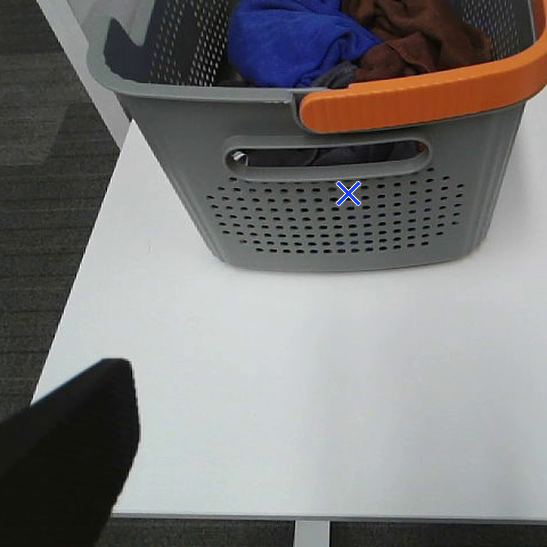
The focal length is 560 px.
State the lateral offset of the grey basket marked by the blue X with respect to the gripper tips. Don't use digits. right five millimetres
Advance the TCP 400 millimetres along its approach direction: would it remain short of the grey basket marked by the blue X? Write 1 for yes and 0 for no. 0
